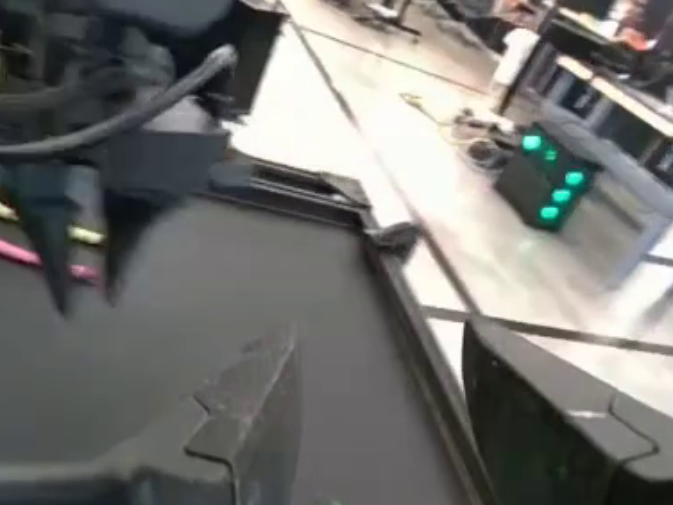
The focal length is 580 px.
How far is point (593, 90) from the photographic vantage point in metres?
3.57

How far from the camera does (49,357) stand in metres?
0.36

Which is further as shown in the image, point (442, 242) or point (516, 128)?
point (516, 128)

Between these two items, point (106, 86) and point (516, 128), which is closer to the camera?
point (106, 86)

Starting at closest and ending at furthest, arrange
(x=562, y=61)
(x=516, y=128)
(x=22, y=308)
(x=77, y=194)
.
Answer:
(x=77, y=194) < (x=22, y=308) < (x=562, y=61) < (x=516, y=128)

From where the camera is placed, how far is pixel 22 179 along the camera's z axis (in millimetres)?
259

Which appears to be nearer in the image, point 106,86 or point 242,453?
point 242,453

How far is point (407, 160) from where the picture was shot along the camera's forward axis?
344.8 centimetres

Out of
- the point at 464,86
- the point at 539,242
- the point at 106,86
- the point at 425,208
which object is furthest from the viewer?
the point at 464,86

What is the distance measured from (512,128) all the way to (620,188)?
3.010 ft

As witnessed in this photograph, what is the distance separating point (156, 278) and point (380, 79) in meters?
4.35

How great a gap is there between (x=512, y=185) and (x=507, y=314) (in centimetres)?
131.3

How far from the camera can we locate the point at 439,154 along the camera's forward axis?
375.8 centimetres

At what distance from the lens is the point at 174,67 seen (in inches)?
10.13

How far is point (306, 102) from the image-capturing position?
3.48 meters

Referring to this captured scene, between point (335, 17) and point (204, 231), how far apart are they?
17.267 ft

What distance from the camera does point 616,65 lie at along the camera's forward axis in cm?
360.2

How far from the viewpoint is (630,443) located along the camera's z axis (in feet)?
0.20

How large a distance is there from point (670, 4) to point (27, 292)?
4.06m

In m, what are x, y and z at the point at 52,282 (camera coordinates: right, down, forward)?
(-0.150, 0.016, 0.302)

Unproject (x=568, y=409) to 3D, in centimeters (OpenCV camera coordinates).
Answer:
(2.7, 1.8, 6.9)

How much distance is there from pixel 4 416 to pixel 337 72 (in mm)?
4195

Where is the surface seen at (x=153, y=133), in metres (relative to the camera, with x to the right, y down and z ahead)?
(-0.077, -0.050, 0.240)
